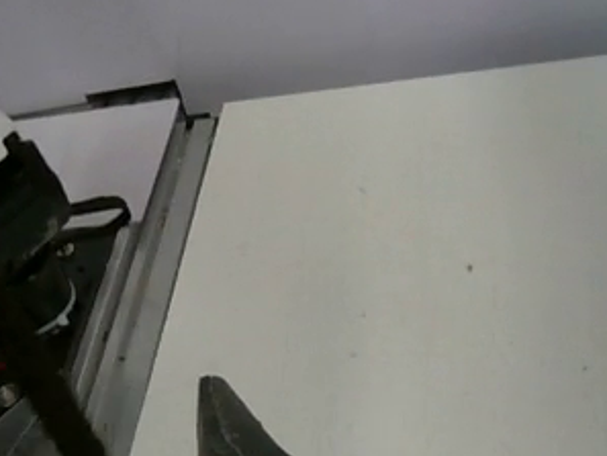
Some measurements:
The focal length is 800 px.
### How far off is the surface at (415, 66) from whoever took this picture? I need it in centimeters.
77.8

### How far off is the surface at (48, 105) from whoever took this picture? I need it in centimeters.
82.8

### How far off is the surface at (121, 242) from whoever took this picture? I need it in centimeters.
63.2

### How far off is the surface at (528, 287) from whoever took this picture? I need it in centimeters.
53.0

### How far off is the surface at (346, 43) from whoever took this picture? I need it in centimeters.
76.8

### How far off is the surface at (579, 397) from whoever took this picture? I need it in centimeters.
46.1

